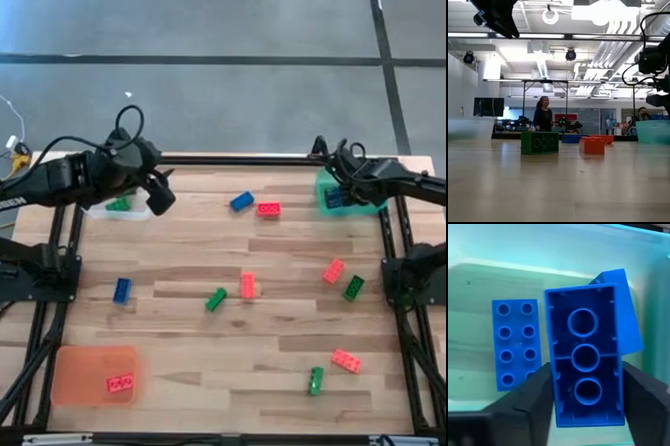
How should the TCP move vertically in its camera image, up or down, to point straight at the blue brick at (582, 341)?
up
